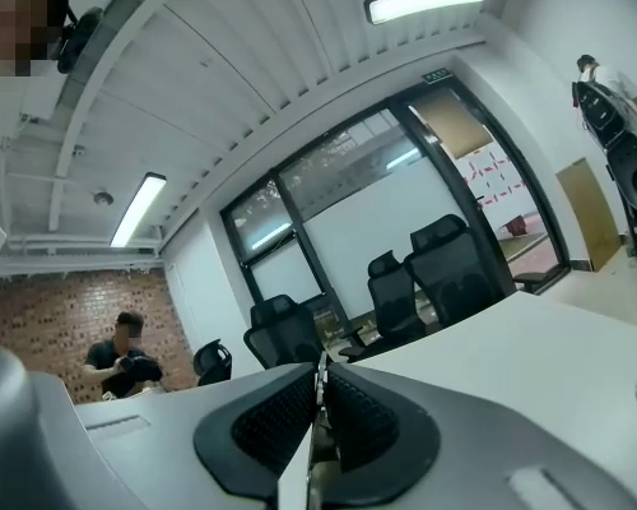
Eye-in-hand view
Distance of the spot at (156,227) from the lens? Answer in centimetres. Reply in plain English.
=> The distance between the lens and the spot at (156,227) is 233.6 cm.
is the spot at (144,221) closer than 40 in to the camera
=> No
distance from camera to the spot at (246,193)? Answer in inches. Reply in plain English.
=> The range from the camera to the spot at (246,193) is 93.4 in.
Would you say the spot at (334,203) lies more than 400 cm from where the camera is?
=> No
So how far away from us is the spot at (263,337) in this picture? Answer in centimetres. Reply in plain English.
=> In this image, the depth of the spot at (263,337) is roughly 116.8 cm.
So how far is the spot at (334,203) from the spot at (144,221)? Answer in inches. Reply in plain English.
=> The actual distance between the spot at (334,203) and the spot at (144,221) is close to 100.7 in.
